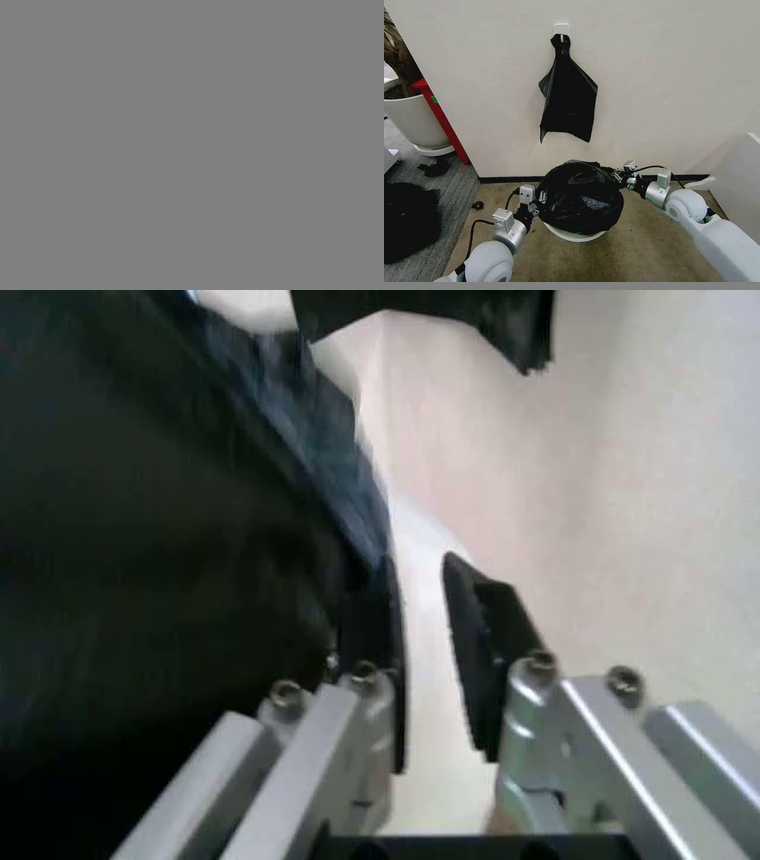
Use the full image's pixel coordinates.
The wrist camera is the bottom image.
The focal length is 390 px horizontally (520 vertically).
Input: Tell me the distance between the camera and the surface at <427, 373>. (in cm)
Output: 39 cm
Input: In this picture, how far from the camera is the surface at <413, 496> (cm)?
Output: 47 cm
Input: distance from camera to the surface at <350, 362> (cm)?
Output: 46 cm
